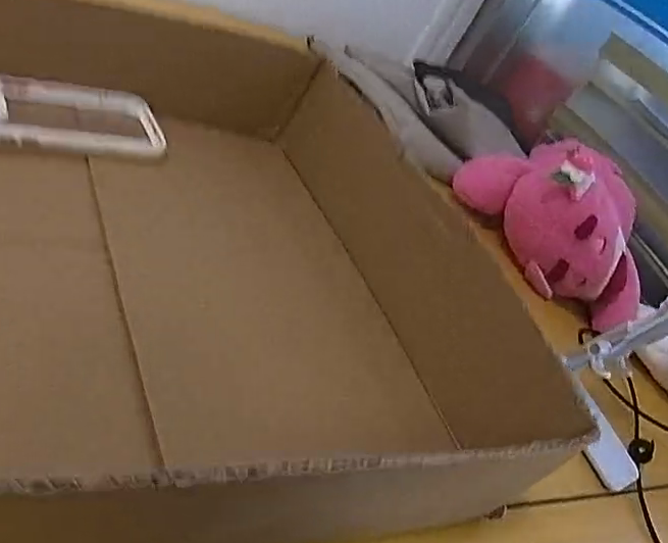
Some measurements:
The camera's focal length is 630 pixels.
Give me the depth of the point at x=184, y=349.
Answer: About 0.263 meters.
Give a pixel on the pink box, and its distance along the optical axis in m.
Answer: This photo doesn't show any pink box.
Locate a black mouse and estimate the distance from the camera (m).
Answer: The camera can't see the black mouse from here.
